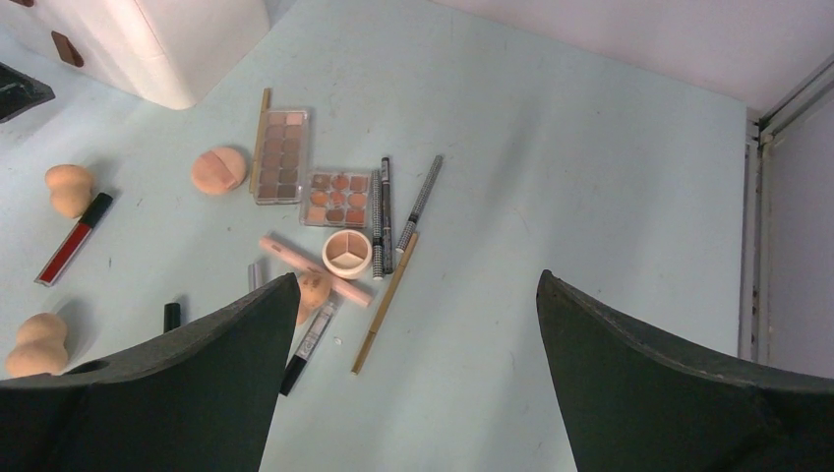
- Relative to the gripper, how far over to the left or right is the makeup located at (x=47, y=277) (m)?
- 0.353 m to the left
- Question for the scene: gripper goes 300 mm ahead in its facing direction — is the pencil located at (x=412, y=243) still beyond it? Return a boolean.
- false
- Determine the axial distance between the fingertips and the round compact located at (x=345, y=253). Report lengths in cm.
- around 17.1 cm
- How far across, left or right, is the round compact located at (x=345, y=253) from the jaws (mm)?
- 72 mm to the left
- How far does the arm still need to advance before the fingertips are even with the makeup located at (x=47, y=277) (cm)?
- around 14.0 cm
